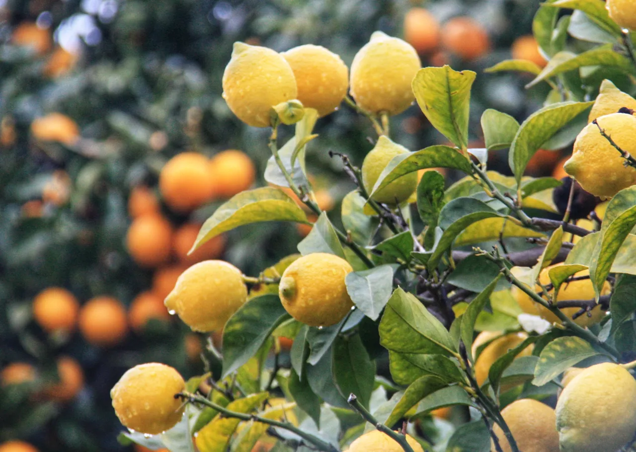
Estimate, in the real 3D scene, the distance from the spot at 414,340 to the lemon at 563,295. I need it in meters. Straight line: 0.172m.
what depth is the elongated leaf at 250,212 at
I need it in meters. Estimated at 0.953m.
distance from camera to the lemon at 563,295? I need it in meters. Roughly 0.945m from the viewpoint.
Depth to the spot at 623,254, please. I need it in meters. 0.823m.
I'd like to know the distance between the elongated leaf at 250,212 and the spot at 427,363. I need it in meters. ~0.209m
I'm wondering how far the spot at 216,278 is from the spot at 623,254. I need it in meters. It comes to 0.348m.
Work out how far the spot at 216,278 is from the camera's viewpoint. I need it in meters. I'd estimate 0.955m.
